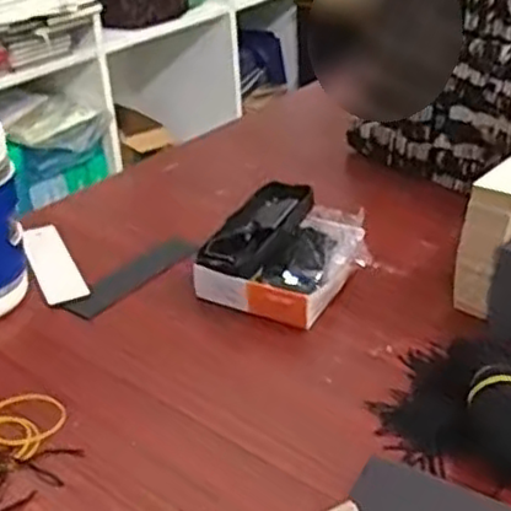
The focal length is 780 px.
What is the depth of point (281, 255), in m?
0.585
